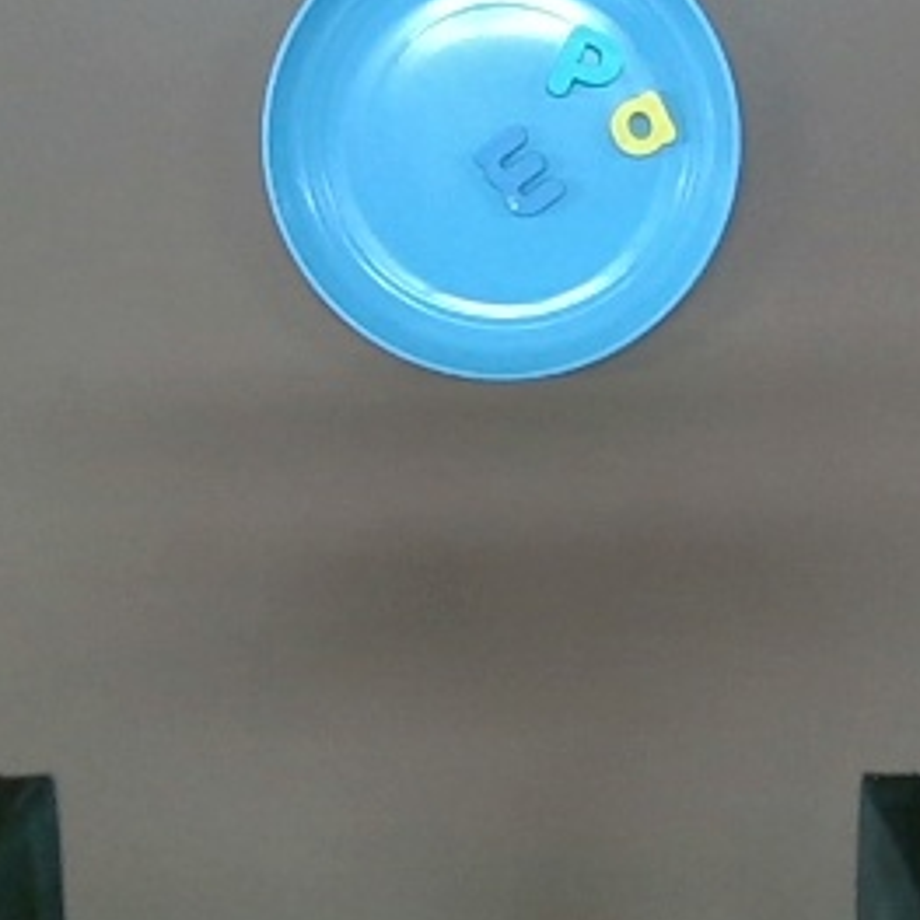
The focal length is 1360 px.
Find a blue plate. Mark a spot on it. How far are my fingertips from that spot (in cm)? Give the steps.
Where the fingertips would meet: at (464, 804), depth ~ 16.4 cm
Blue plate: at (505, 110), depth ~ 57.6 cm
Ahead = object depth - fingertip depth = 57.6 - 16.4 = 41.2 cm
Right of the fingertips ~ -0.8 cm
Down from the fingertips ~ -13.9 cm
Total distance = sqrt(ahead**2 + right**2 + down**2) = sqrt(41.2**2 + (-0.8)**2 + (-13.9)**2) = 43.5 cm
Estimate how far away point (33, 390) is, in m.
0.604
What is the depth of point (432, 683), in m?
0.628
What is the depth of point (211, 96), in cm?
58.2
